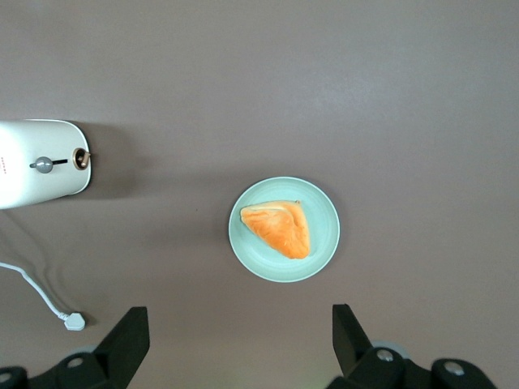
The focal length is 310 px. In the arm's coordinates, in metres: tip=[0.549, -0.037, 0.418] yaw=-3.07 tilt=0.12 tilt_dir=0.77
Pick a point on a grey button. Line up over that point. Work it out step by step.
Grey button: at (42, 164)
Where the gripper would land: (279, 178)
Error right in the image ~ -0.333 m
Error up in the image ~ 0.043 m
Image right, in the arm's axes = (cos(yaw), sin(yaw)) = (cos(-3.07), sin(-3.07)) = (-0.997, -0.072)
Image up, in the arm's axes = (-sin(yaw), cos(yaw)) = (0.072, -0.997)
Move = error right * image right + error up * image up = -0.333 * (-0.997, -0.072) + 0.043 * (0.072, -0.997) = (0.335, -0.019) m
Goal = tip + move = (0.549, -0.037) + (0.335, -0.019) = (0.884, -0.056) m
Length of the move = sqrt(0.335**2 + (-0.019)**2) = 0.336 m
Already lined up (within 0.02 m)? 0.336 >= 0.02, so no
